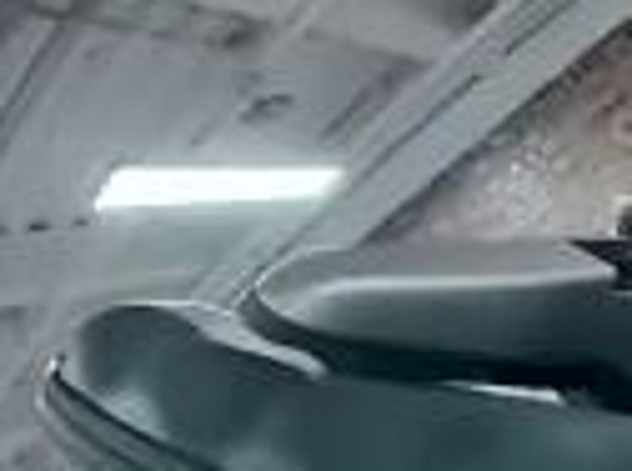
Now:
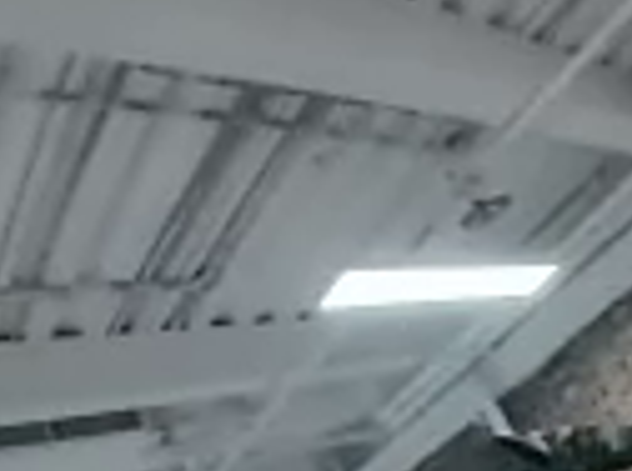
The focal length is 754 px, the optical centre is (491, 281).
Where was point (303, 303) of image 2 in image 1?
[78, 207]
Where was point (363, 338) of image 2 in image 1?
[143, 243]
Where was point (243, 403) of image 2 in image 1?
[19, 316]
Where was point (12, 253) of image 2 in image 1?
out of view
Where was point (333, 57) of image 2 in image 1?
out of view
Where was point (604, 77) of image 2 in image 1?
out of view
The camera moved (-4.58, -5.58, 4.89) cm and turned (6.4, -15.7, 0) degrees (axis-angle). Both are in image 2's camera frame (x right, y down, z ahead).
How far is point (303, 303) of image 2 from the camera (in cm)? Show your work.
In image 1: (78, 207)
Lens distortion: too large to triangulate
Depth by eye: about 380.5 cm
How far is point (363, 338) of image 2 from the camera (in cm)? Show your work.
In image 1: (143, 243)
Lens distortion: too large to triangulate
Depth by eye: about 404.4 cm
